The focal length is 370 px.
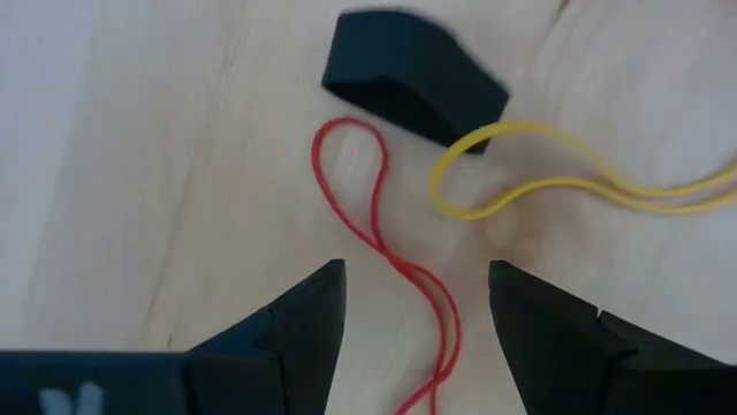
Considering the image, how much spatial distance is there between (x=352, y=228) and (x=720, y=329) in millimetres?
123

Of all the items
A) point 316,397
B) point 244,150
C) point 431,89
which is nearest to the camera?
point 316,397

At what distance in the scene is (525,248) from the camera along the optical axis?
121 mm

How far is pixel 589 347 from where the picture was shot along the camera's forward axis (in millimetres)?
61

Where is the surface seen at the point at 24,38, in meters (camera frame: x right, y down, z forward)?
(-0.118, -0.059, 0.126)

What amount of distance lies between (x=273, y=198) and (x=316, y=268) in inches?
1.08

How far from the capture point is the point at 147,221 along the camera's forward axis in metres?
0.130

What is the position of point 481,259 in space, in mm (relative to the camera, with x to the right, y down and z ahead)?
(36, 16, 122)

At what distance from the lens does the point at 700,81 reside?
11.3 centimetres

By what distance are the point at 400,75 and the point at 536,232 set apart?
0.216 ft

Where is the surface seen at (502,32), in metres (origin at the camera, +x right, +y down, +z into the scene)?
(0.041, -0.056, 0.115)

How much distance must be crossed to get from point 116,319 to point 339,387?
8.4 centimetres

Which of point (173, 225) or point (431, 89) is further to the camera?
point (173, 225)

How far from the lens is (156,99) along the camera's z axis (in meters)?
0.125

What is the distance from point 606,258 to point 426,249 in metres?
0.058

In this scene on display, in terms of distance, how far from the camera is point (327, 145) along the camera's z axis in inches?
4.82

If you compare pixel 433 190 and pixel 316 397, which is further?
pixel 433 190

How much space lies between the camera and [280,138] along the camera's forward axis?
0.123 metres

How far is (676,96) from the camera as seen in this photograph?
0.373 feet

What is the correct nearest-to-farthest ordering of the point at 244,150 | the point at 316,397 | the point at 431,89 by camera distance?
the point at 316,397 → the point at 431,89 → the point at 244,150

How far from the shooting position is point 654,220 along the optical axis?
4.63 inches

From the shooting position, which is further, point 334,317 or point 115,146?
point 115,146

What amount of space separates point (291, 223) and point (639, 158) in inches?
4.47
